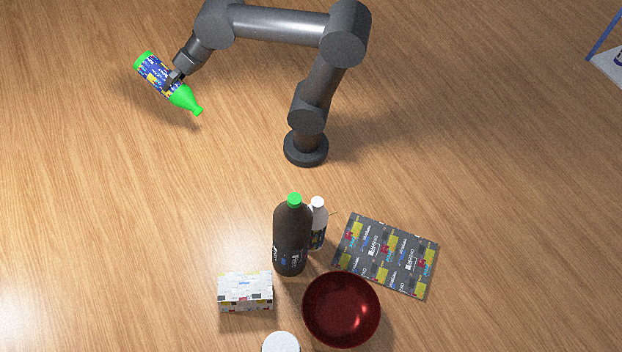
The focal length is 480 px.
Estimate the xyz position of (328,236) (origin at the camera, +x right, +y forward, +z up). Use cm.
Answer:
(4.8, 129.5, -16.2)

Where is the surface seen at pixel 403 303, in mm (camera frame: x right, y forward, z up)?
(231, 1206, -317)

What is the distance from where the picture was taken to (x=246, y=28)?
3.715 ft

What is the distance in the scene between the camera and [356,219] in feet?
4.32

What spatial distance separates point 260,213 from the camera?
1.32 meters

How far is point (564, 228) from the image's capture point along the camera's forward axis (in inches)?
53.60

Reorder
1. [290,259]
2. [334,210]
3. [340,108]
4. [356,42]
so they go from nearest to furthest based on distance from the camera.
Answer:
[356,42] → [290,259] → [334,210] → [340,108]

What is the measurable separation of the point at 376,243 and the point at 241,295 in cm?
38.5

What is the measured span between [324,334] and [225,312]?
242 mm

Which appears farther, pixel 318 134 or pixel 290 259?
pixel 318 134

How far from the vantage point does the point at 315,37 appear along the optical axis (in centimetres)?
106.9

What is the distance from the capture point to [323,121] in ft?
4.08

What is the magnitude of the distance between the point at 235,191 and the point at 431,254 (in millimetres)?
558

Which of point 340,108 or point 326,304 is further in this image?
point 340,108

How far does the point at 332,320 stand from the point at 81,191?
0.76m

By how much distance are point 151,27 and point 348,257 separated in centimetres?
108.1

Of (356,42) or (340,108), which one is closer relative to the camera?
(356,42)

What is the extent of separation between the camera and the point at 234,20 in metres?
1.14

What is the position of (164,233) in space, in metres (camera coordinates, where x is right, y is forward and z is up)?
(-0.382, 1.265, -0.150)

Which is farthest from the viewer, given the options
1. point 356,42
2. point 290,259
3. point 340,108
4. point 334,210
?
point 340,108

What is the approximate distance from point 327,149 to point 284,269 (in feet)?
1.30

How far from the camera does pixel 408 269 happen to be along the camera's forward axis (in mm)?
1246

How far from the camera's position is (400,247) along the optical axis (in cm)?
128.0
